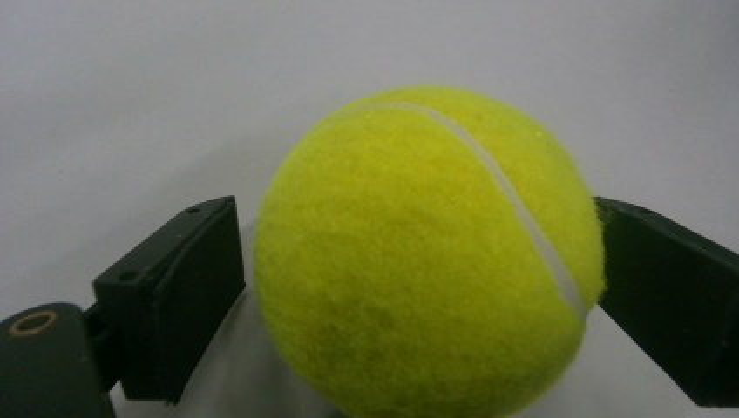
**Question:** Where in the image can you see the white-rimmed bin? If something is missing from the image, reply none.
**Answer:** none

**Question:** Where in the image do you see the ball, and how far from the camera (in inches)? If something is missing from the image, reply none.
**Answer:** (427, 262), 2.0 in

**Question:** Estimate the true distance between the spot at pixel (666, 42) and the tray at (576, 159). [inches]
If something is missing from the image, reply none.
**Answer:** none

